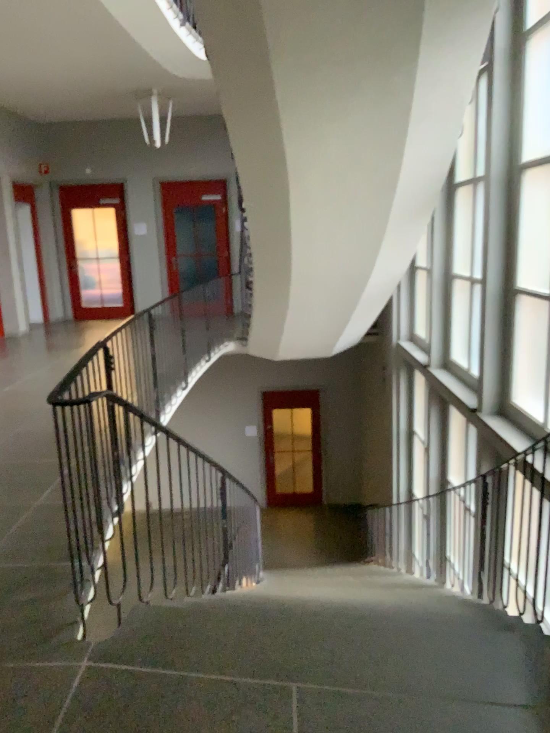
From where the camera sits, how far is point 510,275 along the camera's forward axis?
447cm

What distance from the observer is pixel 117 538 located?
266cm

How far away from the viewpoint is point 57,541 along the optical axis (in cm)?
298

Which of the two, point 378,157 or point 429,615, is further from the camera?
point 378,157

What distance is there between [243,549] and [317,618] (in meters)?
2.31

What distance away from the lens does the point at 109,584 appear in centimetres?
259

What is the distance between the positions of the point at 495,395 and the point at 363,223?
1.68 metres

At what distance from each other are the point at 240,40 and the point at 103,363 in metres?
1.86

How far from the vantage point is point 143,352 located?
4637 mm

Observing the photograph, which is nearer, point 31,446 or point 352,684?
point 352,684

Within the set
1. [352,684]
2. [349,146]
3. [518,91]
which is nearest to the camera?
[352,684]

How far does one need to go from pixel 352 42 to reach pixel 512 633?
9.27ft

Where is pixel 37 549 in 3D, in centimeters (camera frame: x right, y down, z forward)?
(-111, 90, 289)

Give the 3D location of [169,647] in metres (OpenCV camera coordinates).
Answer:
(-0.37, 1.02, 2.17)

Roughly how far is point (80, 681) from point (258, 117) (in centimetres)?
319

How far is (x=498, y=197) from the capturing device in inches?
175

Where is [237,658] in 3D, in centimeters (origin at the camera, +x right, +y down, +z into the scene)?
(-12, 102, 209)

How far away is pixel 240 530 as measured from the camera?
4.60 meters

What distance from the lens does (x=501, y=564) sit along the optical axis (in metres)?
3.30

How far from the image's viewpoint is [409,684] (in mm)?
1955

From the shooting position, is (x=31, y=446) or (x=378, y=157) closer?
(x=378, y=157)

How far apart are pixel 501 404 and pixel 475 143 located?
77.0 inches

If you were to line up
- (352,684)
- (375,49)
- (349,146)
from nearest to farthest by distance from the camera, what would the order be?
(352,684), (375,49), (349,146)
